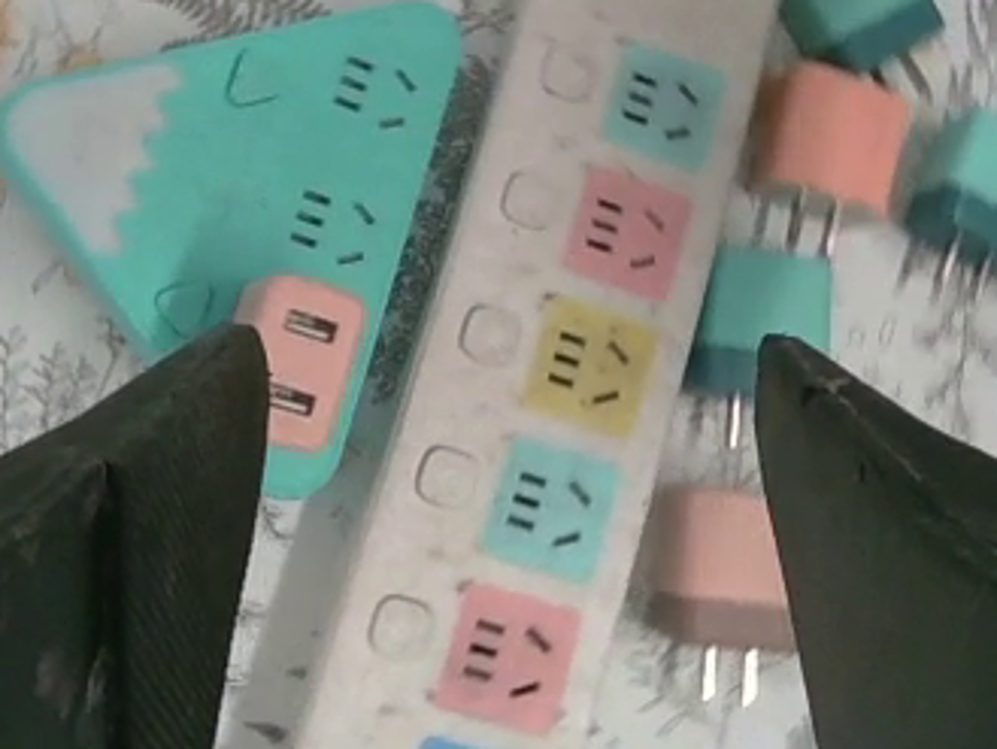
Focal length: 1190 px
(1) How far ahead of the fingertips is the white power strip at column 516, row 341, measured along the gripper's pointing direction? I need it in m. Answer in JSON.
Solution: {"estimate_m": 0.110}
